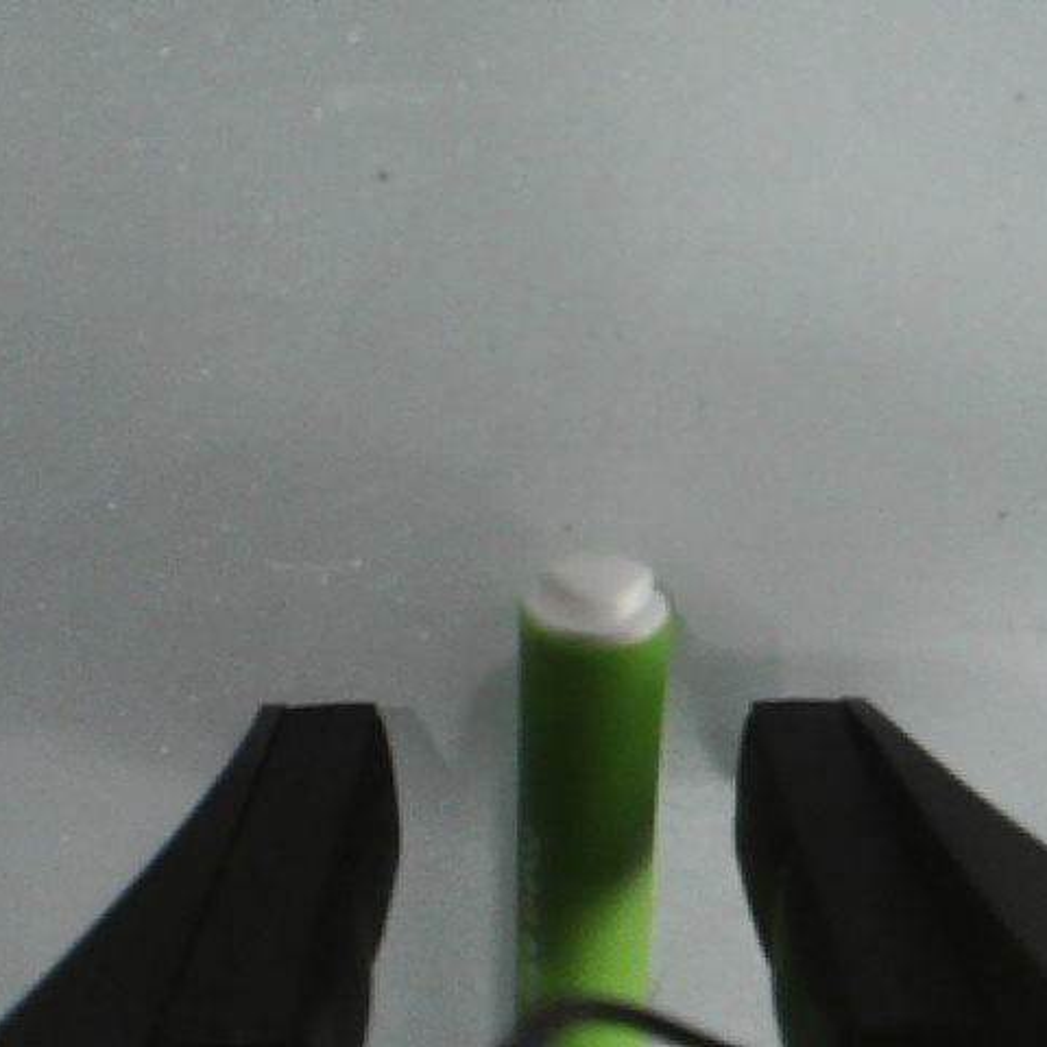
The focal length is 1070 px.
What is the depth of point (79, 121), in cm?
10.7
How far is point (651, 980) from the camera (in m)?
0.138
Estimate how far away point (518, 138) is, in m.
0.109
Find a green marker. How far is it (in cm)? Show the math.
Position in the image: (592, 786)
Endpoints: (516, 789), (656, 792)
Apparent span = sqrt((656 - 516)^2 + (792 - 789)^2) = 140 px
Physical span ≈ 1.6 cm
Depth = focal length * physical span / apparent span = 1070 * 1.6 / 140 = 12.2 cm
